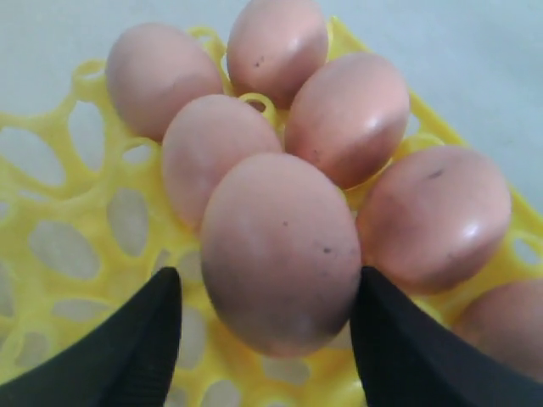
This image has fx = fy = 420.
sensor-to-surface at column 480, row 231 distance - 11.5 cm
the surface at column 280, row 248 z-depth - 9.3 cm
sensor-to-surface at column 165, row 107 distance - 14.1 cm
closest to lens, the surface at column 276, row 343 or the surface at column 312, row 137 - the surface at column 276, row 343
